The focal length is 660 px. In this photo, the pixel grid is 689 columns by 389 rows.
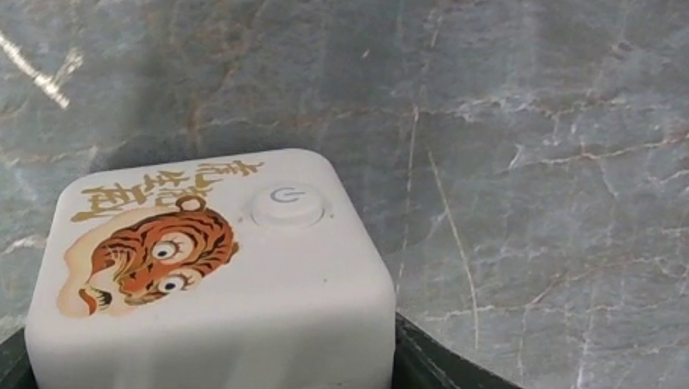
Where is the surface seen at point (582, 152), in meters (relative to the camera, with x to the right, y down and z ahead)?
(0.054, -0.009, 0.165)

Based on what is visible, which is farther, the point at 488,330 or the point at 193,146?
the point at 488,330

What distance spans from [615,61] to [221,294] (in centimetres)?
10.7

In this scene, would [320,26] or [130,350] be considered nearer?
[130,350]

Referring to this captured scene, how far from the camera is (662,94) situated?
0.16m

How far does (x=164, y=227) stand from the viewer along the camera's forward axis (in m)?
0.11

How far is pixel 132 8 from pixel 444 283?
0.10 metres

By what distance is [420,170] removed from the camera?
0.16 meters

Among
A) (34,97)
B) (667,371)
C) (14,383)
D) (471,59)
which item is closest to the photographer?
(14,383)

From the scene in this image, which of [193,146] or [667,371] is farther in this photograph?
[667,371]

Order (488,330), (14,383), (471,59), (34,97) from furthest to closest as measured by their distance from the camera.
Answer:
1. (488,330)
2. (471,59)
3. (34,97)
4. (14,383)

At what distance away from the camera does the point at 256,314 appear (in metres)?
0.09

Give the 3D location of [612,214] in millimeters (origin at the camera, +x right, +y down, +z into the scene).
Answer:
(65, 5, 176)

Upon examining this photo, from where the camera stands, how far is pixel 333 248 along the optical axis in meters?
0.10

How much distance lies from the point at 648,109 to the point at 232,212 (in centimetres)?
10.3

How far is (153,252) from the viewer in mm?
104

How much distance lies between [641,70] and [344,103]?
2.61 inches

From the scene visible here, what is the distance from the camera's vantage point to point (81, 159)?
135 millimetres

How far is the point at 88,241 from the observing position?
10.6 centimetres

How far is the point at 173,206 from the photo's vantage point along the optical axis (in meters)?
0.12

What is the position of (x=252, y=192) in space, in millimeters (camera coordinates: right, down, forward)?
(-17, 0, 120)

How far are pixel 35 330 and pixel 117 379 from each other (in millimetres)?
14

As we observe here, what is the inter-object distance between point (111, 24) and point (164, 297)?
0.198 feet
